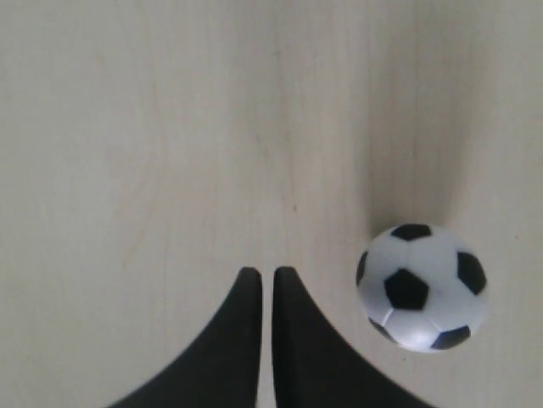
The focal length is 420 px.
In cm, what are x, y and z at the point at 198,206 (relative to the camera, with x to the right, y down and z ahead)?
(-2.3, 0.7, 13.5)

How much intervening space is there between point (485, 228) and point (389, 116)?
0.05m

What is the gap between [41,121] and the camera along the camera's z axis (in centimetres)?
13.2

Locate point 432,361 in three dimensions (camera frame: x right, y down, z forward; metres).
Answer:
(0.055, 0.059, 0.142)

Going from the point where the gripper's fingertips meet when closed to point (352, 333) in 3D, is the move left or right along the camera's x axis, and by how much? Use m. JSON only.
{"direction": "right", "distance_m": 0.028}

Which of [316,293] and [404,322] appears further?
[316,293]

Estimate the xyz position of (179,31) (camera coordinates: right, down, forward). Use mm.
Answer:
(-27, -46, 124)

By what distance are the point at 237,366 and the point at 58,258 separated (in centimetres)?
9.7

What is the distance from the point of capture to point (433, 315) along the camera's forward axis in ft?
0.34

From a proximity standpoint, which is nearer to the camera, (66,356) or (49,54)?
(49,54)

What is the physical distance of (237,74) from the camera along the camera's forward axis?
12.5 cm

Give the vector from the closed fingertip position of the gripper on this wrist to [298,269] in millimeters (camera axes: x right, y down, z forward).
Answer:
(10, -5, 17)

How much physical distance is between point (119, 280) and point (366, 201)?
0.09 m

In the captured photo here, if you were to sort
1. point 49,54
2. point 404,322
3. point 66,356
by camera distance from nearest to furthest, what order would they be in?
point 404,322 → point 49,54 → point 66,356

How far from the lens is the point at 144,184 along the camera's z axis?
0.13m

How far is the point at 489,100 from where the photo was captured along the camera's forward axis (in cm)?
12.3

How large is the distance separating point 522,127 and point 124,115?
0.12 m

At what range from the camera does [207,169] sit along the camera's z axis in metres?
0.13

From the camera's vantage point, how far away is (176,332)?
0.476 ft

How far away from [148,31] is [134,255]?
0.07 m

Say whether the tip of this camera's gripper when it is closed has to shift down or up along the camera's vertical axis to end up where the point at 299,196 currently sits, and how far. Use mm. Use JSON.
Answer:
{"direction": "up", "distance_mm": 29}

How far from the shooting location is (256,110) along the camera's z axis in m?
0.13

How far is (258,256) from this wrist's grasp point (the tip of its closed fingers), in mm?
20

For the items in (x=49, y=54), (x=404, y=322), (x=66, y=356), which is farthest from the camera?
(x=66, y=356)

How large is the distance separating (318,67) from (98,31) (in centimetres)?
6.6

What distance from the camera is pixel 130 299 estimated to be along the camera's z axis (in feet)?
0.47

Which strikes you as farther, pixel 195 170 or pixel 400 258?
pixel 195 170
